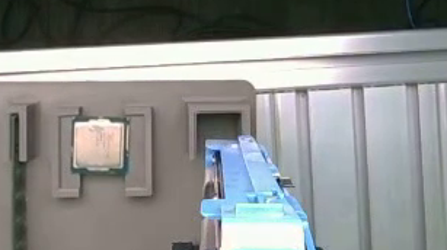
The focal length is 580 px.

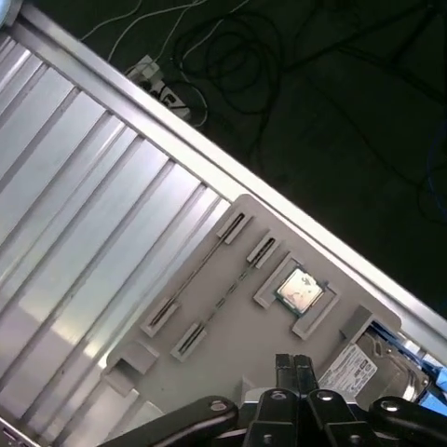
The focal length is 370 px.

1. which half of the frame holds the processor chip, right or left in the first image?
left
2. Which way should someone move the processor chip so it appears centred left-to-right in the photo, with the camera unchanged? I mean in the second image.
left
